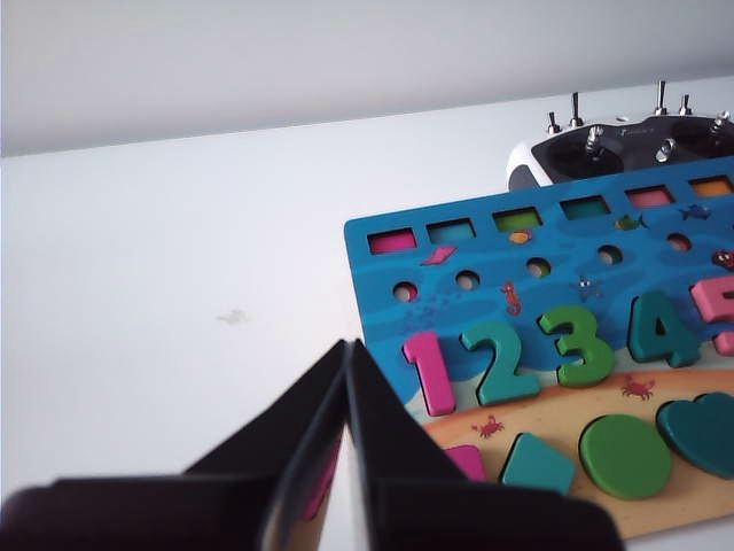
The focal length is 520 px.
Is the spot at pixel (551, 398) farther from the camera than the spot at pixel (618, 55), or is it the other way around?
I think the spot at pixel (618, 55).

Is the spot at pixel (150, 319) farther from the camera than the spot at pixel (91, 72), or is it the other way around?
I think the spot at pixel (91, 72).

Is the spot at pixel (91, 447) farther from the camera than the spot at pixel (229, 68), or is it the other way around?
I think the spot at pixel (229, 68).

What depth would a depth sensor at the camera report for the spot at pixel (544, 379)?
Close to 24.0 centimetres.

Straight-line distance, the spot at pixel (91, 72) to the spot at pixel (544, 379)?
~48.1 centimetres

